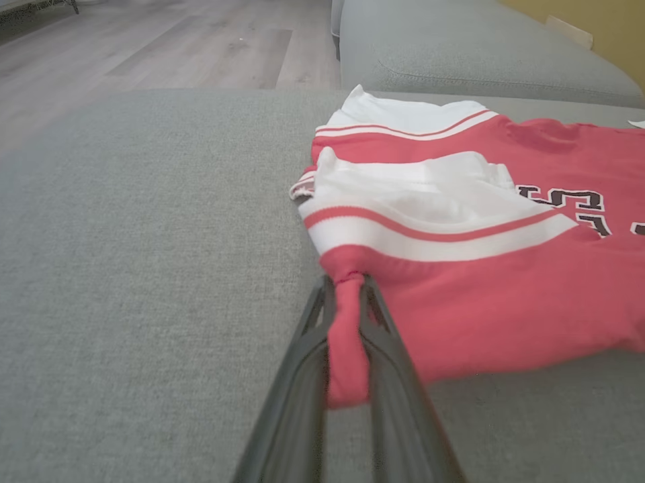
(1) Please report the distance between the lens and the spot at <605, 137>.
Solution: 10.5 in
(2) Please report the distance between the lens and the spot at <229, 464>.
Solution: 4.7 in
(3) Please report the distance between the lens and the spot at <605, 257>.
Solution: 5.9 in
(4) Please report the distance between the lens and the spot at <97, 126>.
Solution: 12.4 in
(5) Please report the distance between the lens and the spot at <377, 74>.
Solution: 23.7 in
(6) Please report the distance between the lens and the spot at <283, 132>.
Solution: 11.4 in
